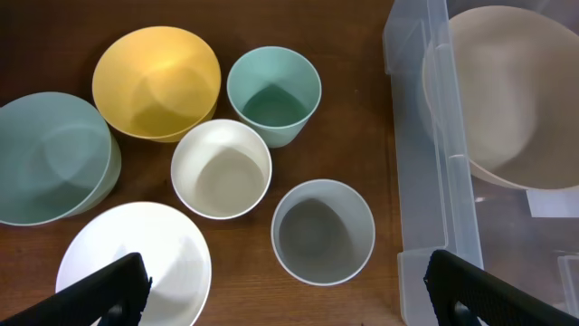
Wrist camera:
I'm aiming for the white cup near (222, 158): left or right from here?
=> Left.
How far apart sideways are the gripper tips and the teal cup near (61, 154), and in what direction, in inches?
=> Left by 9.2 in.
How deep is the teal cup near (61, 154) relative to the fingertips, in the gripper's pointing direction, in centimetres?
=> Approx. 19.9 cm.
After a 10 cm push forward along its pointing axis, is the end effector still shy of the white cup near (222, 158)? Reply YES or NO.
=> YES.
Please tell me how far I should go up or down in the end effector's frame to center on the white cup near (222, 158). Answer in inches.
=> Down by 2.1 in.
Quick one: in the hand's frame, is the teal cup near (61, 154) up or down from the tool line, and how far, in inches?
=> Down by 2.0 in.
